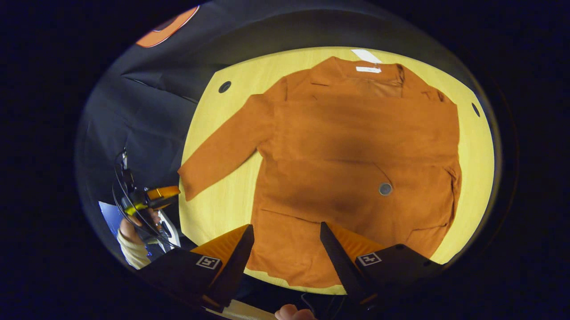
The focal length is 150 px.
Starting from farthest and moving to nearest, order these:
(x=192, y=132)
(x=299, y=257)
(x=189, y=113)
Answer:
(x=189, y=113) > (x=192, y=132) > (x=299, y=257)

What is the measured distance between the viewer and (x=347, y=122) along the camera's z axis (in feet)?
0.69

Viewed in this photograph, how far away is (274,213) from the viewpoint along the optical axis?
0.830 feet

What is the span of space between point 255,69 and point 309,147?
0.35 metres

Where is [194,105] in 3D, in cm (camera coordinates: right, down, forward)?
(-45.6, -32.7, 55.0)

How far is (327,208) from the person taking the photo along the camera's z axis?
0.22m

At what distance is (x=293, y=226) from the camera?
235 mm

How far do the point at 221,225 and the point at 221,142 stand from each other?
240 mm

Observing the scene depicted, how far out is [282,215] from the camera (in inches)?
9.68

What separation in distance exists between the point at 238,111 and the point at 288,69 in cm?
18.5

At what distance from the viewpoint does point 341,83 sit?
0.23m

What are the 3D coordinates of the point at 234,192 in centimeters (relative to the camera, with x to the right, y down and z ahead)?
(-11.5, 7.4, 30.2)

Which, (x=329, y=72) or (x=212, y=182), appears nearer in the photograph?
(x=329, y=72)

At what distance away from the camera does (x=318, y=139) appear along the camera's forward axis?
0.23 m

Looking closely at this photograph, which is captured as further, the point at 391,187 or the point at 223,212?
the point at 223,212

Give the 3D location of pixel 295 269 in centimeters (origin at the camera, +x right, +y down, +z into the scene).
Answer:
(2.0, 24.5, 21.5)

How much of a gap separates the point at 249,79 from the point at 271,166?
308 mm

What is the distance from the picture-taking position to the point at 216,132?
13.45 inches

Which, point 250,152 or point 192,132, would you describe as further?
point 192,132

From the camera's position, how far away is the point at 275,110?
26.9 cm

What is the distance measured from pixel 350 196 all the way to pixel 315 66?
31.2 cm

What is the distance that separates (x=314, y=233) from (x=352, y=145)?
7.01 inches

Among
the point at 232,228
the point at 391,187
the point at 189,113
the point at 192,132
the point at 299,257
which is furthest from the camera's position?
the point at 189,113
